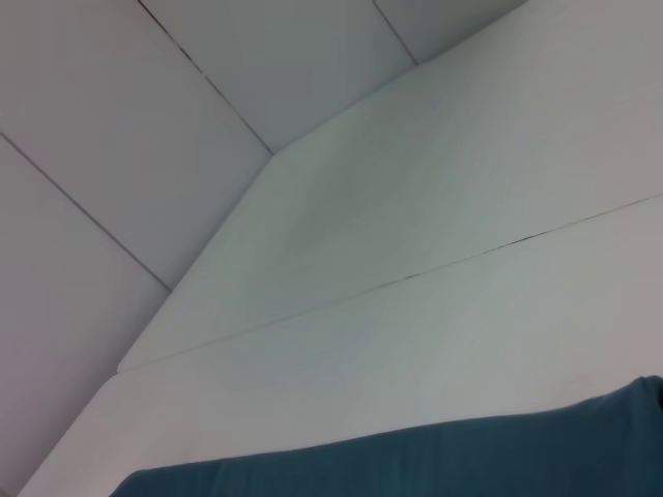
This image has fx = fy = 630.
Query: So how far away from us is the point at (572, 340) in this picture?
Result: 39.1 cm
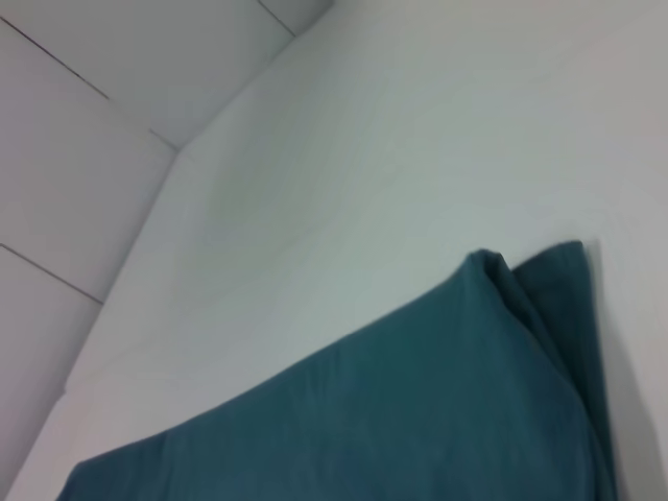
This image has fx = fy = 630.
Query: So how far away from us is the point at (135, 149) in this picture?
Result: 130.4 cm
